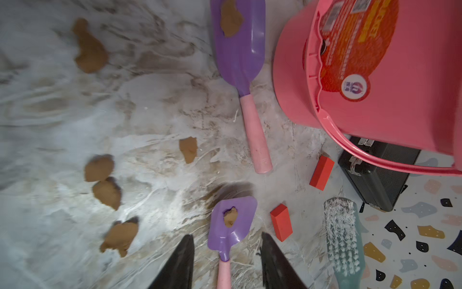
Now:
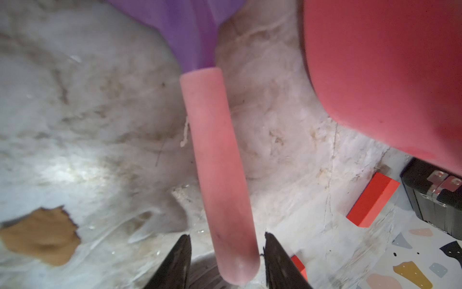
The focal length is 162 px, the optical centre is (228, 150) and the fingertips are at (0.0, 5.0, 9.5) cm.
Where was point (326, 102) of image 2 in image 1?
[286, 112]
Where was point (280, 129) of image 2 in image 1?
[268, 121]
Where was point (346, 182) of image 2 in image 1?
[303, 157]
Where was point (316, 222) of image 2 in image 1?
[291, 182]
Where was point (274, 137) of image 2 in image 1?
[265, 124]
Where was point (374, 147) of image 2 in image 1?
[315, 139]
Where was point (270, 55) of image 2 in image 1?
[263, 93]
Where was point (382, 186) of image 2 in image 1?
[324, 162]
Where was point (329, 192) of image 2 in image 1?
[295, 161]
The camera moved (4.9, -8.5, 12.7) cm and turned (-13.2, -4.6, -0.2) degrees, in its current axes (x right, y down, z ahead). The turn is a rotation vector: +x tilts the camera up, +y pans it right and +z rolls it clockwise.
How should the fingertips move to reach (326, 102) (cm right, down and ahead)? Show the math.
In image 1: (286, 112)
Lens distortion: small, but non-square pixels can throw off triangulation
Estimated depth ≈ 9.5 cm
Right of the camera ≈ 5.7 cm
Down from the camera ≈ -2.6 cm
From the fingertips = (right, down, depth) - fingertips = (5.7, -2.6, 9.5) - (0.0, 5.0, 9.5) = (5.7, -7.6, 0.0) cm
If I closed now, would that point be between the fingertips? no
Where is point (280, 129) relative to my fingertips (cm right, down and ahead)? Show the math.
In image 1: (268, 121)
Lens distortion: small, but non-square pixels can throw off triangulation
Estimated depth ≈ 10.4 cm
Right of the camera = (x - centre x) × depth / focal length = (280 - 228) × 10.4 / 162 = 3.3 cm
Down from the camera = (y - centre y) × depth / focal length = (129 - 150) × 10.4 / 162 = -1.3 cm
From the fingertips = (right, down, depth) - fingertips = (3.3, -1.3, 10.4) - (0.0, 5.0, 9.5) = (3.3, -6.3, 0.9) cm
If I closed now, would that point be between the fingertips? no
